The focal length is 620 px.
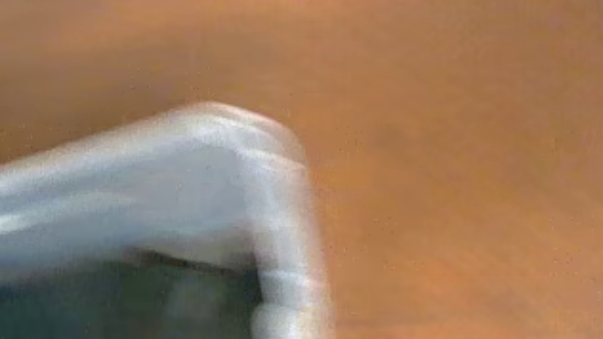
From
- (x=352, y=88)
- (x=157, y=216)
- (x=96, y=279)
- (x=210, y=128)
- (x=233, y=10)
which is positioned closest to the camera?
(x=210, y=128)

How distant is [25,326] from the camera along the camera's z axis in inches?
15.58

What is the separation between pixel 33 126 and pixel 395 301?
30.5cm

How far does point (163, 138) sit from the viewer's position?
0.992 ft

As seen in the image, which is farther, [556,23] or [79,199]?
[556,23]

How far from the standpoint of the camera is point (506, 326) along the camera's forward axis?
1.189 ft

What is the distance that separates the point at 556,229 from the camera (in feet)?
1.222

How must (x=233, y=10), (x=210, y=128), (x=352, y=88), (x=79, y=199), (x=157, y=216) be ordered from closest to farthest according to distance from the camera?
(x=210, y=128) → (x=79, y=199) → (x=157, y=216) → (x=352, y=88) → (x=233, y=10)

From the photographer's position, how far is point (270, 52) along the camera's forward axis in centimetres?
45.1

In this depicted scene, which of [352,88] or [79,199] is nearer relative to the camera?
[79,199]

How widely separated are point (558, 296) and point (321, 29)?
23.8 cm

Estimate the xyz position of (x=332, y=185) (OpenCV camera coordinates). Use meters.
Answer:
(0.021, 0.011, 0.412)

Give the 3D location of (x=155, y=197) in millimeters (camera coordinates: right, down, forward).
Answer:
(-82, 16, 346)

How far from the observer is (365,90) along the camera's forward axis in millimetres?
426

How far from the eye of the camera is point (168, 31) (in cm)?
47.6

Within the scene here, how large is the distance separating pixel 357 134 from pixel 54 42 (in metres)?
0.258

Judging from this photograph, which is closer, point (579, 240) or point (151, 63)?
point (579, 240)

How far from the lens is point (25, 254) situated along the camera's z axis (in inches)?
15.24

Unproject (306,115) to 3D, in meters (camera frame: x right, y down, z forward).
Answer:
(0.003, -0.037, 0.431)

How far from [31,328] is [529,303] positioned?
0.315m

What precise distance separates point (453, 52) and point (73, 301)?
299 mm

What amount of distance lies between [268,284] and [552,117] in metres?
0.207

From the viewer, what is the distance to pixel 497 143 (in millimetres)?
396
